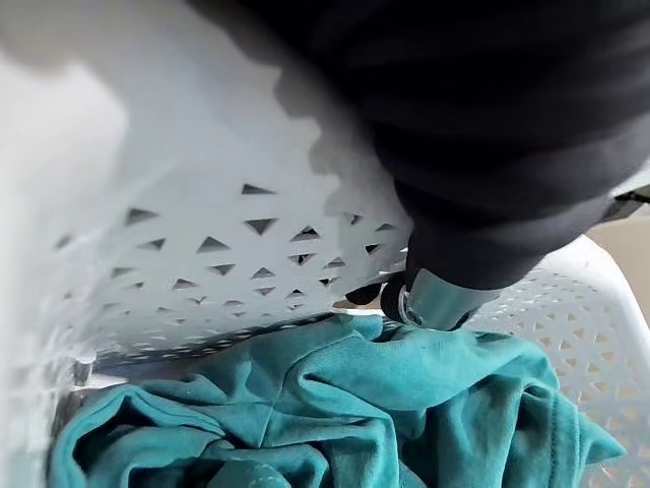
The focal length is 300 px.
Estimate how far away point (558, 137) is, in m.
0.044
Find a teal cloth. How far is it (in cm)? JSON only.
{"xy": [304, 408], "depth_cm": 11.9}
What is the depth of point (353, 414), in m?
0.119
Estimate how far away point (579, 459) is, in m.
0.131
